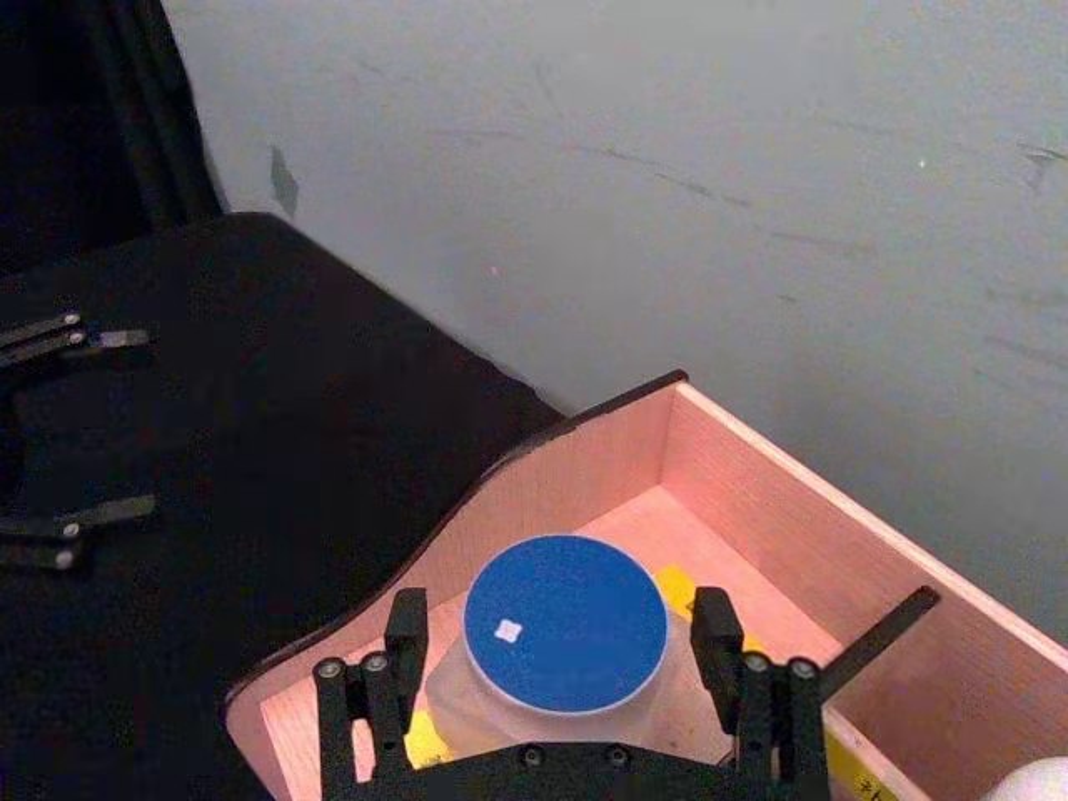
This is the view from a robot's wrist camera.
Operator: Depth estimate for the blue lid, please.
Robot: Approx. 144 mm.
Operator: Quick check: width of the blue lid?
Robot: Approx. 44 mm.
